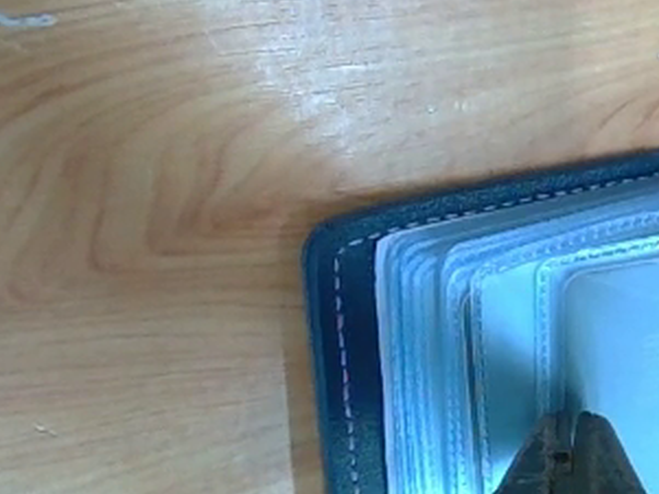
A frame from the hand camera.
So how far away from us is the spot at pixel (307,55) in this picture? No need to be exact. approximately 12 centimetres
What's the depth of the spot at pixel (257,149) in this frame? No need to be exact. approximately 12 centimetres
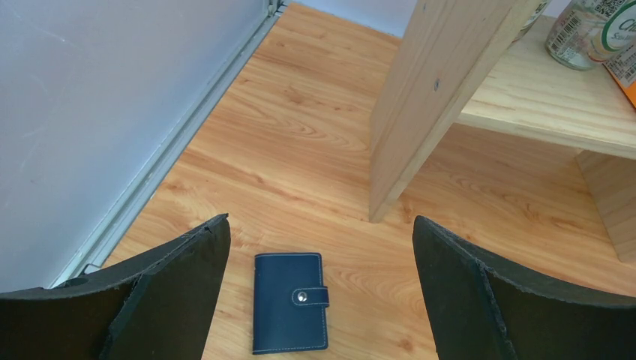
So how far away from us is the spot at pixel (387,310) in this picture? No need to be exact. approximately 38 centimetres
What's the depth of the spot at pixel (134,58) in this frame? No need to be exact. approximately 37 centimetres
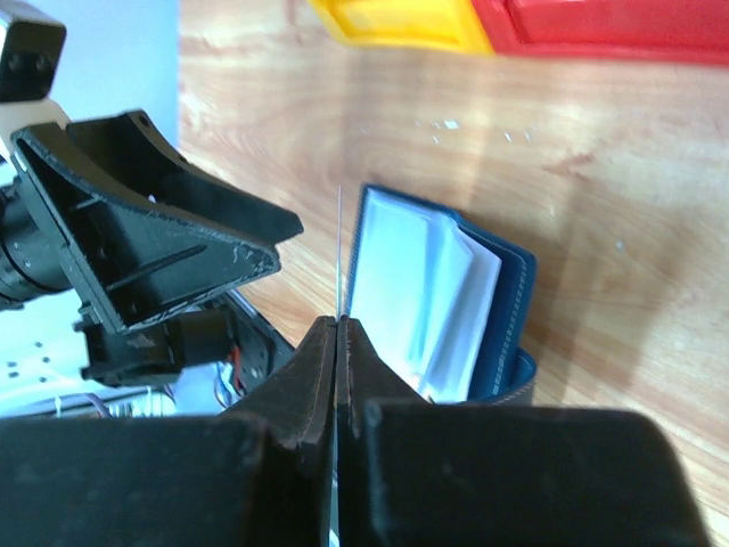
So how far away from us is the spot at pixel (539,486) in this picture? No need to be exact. approximately 3 centimetres
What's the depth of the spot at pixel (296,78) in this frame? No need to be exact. approximately 39 centimetres
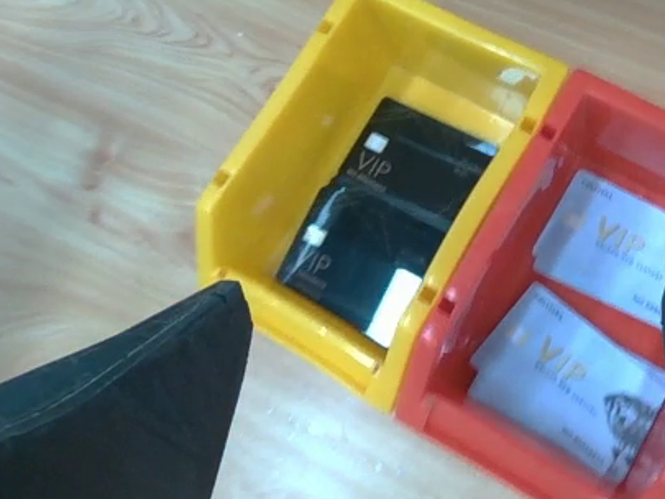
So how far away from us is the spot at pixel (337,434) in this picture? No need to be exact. approximately 38 centimetres
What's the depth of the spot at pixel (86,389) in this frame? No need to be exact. approximately 10 centimetres
